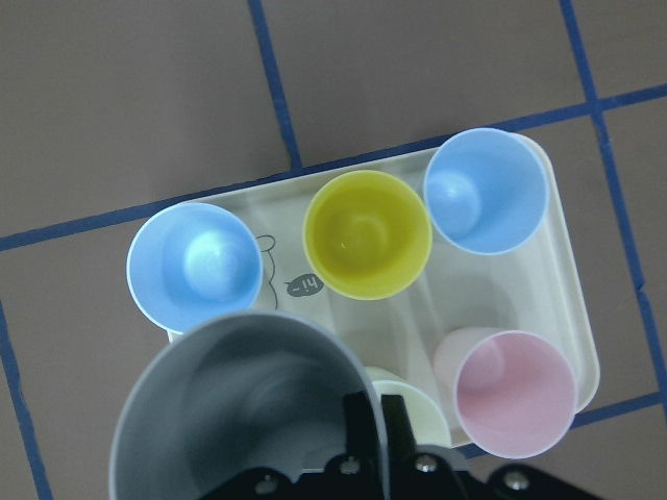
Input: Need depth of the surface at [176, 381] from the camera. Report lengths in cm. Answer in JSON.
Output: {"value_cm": 16.6}
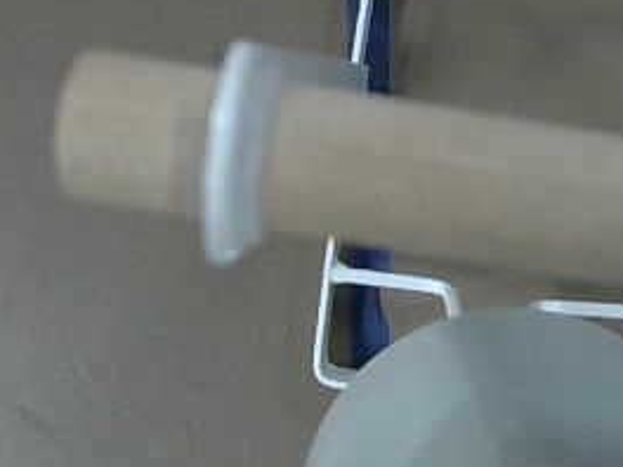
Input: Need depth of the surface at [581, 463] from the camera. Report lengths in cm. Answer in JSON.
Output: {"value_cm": 13.1}
